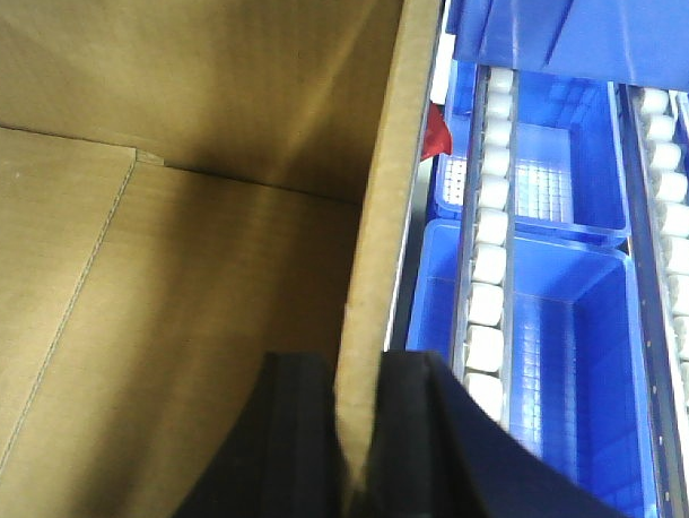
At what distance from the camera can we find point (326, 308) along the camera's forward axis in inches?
12.42

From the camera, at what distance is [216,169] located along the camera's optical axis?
1.101ft

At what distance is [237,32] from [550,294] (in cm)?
83.4

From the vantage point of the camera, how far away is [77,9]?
0.773 feet

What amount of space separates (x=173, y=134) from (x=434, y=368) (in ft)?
0.821

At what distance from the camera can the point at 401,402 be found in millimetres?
99

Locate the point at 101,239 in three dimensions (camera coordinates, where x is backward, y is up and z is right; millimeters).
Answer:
(-313, 11, -136)

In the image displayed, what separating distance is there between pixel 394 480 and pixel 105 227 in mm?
276

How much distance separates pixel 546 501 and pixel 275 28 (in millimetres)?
205

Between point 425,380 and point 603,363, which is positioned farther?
point 603,363

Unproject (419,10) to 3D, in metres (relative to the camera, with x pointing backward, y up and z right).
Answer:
(-0.136, 0.061, 0.018)

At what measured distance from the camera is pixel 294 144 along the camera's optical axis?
0.290 meters

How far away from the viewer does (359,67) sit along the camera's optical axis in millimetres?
224

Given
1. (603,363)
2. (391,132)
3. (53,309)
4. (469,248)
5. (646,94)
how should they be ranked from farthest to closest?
(603,363), (646,94), (469,248), (53,309), (391,132)

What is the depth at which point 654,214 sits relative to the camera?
47.1 cm

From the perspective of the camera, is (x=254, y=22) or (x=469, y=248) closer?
(x=254, y=22)

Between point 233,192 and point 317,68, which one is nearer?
point 317,68

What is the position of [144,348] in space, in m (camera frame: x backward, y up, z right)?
(-0.280, -0.044, -0.099)

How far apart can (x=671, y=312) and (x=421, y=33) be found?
0.371m

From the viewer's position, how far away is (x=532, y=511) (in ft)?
0.214

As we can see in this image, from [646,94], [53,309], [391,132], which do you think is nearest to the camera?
[391,132]

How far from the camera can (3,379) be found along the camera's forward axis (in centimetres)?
28.2

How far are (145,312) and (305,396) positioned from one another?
21.0 centimetres
